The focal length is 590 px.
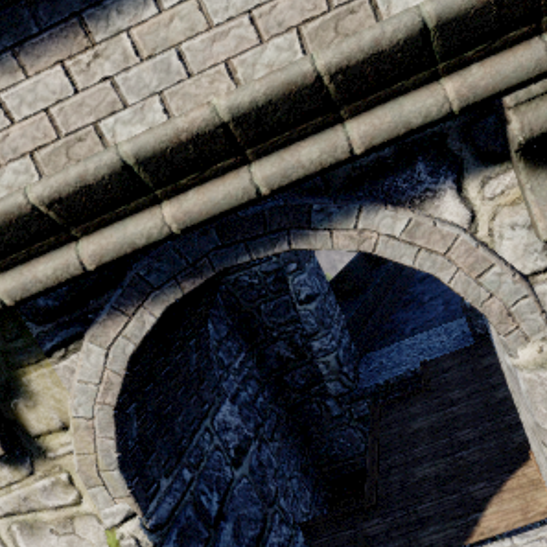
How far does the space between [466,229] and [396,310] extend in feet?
45.2

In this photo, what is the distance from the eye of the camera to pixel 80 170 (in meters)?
3.26

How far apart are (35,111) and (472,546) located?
42.8 feet

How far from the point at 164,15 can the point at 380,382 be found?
1011 centimetres

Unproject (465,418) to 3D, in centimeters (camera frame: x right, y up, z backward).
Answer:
(309, -234, -888)

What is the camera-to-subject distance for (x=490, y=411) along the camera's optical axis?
343 inches

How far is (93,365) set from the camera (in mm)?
4024

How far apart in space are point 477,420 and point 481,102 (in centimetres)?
686

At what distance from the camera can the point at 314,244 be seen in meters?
3.57

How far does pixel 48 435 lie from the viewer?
429cm

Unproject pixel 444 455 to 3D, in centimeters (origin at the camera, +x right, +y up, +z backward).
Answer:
(254, -270, -815)

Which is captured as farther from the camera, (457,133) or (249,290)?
(249,290)

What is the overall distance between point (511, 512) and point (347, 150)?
207 inches

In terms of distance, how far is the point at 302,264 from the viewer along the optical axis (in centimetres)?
1218

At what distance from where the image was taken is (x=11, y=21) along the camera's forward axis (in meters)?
3.22

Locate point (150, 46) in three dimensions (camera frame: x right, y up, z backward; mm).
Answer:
(-544, 1057, -3118)

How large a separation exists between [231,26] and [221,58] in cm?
15

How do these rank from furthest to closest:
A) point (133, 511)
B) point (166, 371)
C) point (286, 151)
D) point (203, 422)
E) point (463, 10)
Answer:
point (203, 422) > point (166, 371) > point (133, 511) > point (286, 151) > point (463, 10)

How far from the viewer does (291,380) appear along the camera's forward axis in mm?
12514

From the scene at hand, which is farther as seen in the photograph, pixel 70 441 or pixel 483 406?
pixel 483 406

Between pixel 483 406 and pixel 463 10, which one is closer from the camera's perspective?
pixel 463 10

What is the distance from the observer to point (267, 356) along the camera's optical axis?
1241cm

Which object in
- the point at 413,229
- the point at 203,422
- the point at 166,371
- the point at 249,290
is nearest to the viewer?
the point at 413,229
